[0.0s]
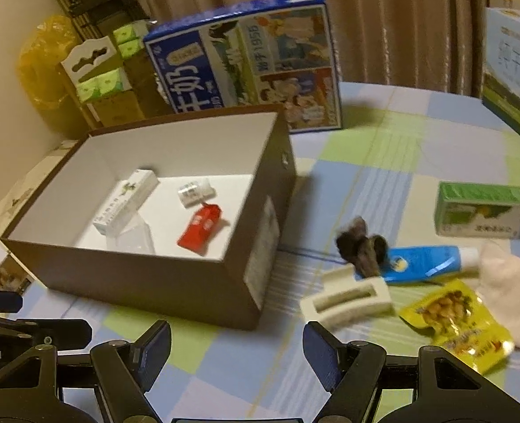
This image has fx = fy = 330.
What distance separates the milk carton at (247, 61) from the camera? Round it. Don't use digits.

forty-seven centimetres

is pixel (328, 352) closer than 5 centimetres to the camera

no

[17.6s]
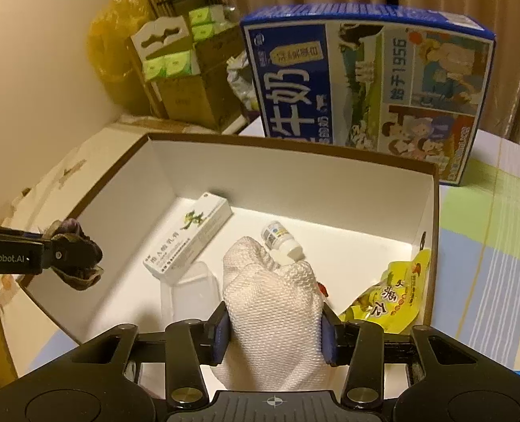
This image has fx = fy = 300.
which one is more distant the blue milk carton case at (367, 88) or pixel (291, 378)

the blue milk carton case at (367, 88)

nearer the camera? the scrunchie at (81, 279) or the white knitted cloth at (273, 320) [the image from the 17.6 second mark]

the white knitted cloth

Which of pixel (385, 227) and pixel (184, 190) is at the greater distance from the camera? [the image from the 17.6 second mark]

pixel (184, 190)

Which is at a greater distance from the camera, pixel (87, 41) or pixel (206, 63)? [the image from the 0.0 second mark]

pixel (87, 41)

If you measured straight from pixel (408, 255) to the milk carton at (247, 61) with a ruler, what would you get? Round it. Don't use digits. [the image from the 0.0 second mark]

thirty-five centimetres

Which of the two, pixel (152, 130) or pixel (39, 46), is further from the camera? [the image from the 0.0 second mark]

pixel (39, 46)

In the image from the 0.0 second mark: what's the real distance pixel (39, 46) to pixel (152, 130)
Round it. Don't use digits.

one hundred thirty centimetres

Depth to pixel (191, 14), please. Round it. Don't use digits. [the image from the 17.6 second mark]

one hundred sixteen centimetres

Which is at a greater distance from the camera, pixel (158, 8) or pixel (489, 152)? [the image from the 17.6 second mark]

pixel (158, 8)

